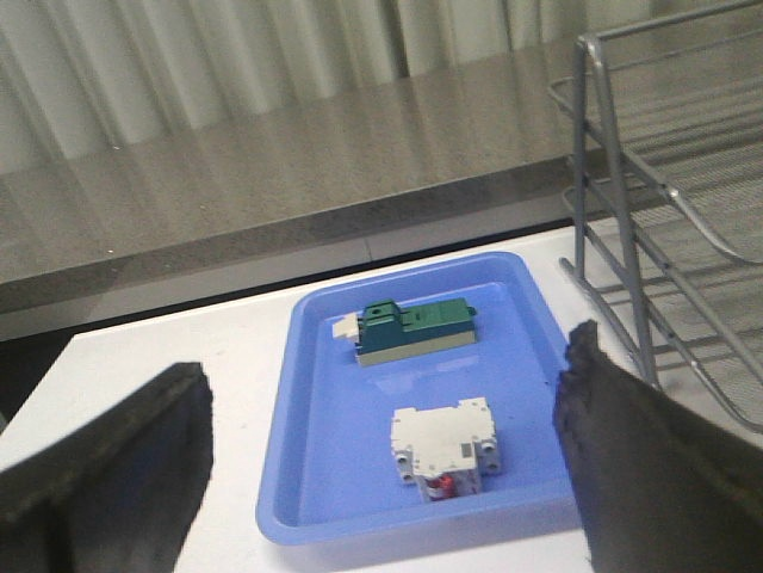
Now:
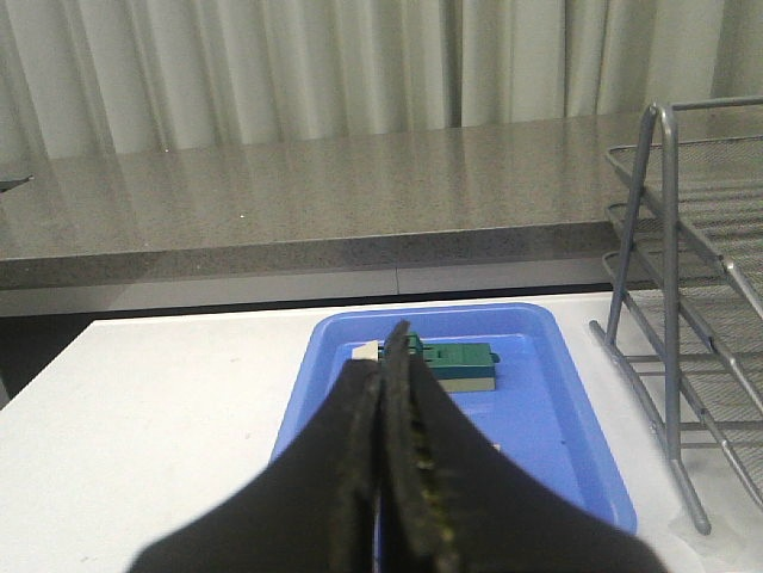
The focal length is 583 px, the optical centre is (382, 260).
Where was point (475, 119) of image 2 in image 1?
[422, 66]
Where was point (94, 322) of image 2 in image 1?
[75, 337]
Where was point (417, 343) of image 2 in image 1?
[395, 309]
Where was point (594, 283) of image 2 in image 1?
[558, 219]
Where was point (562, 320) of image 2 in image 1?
[531, 262]
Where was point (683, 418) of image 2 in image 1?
[654, 342]
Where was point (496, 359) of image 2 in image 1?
[473, 312]
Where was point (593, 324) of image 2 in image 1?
[562, 261]
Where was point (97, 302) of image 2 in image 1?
[73, 317]
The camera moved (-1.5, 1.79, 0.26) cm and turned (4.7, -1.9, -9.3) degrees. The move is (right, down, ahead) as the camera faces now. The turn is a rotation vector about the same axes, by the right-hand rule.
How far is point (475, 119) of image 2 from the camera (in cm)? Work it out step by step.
In image 1: (422, 66)
Lens distortion: small
Without the rotation = (422, 66) rotated by (-4.7, 1.9, 9.3) degrees = (467, 127)
Parallax in x = 467 − 475 = -8 px, too small to triangulate
Depth ≈ 123.8 cm
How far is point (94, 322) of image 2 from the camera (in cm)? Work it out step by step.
In image 1: (75, 337)
Lens distortion: small
Without the rotation = (75, 337) rotated by (-4.7, 1.9, 9.3) degrees = (84, 335)
Parallax in y = 335 − 322 = 13 px
Pixels from centre = 335 − 260 = 75 px
Depth = (focal length × move down − pixels from centre × move ahead) / parallax = (583 × 1.79 − 75 × 0.26) / 13 = (1043.57 − 19.5) / 13 = 1024.07 / 13 = 78.8 cm
